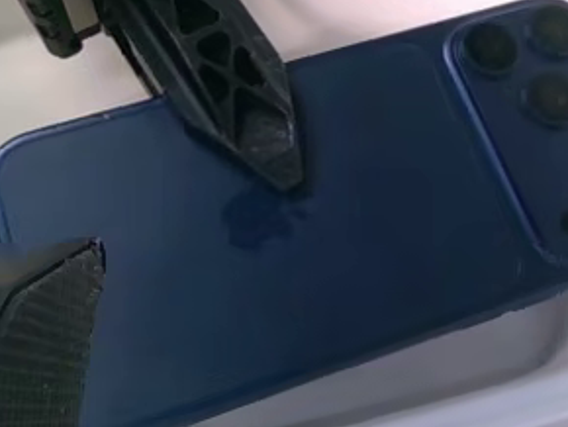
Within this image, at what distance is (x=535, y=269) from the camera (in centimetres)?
18.5

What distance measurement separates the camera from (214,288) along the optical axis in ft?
0.576

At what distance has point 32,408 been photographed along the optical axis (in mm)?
77

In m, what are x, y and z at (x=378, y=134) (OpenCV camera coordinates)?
(0.024, -0.020, 0.192)

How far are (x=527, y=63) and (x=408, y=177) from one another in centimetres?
4.9

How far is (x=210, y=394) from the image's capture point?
6.73 inches

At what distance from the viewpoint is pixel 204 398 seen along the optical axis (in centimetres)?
17.1

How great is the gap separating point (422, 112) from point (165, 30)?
67 mm

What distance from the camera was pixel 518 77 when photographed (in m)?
0.203

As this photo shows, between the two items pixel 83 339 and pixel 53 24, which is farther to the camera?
pixel 53 24

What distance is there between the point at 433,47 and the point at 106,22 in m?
0.086

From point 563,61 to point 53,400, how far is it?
0.170m

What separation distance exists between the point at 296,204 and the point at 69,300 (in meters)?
0.099

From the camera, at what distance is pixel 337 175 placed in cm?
18.7

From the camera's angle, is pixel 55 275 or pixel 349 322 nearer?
pixel 55 275

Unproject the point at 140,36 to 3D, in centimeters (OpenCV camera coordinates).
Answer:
(-3.4, -4.2, 18.6)

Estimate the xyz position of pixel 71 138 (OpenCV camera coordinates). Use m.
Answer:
(-0.050, -0.018, 0.183)

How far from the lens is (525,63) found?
205mm

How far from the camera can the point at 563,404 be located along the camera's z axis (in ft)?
0.605

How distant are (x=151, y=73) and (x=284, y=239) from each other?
5.3 cm

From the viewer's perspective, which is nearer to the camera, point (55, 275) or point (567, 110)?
point (55, 275)
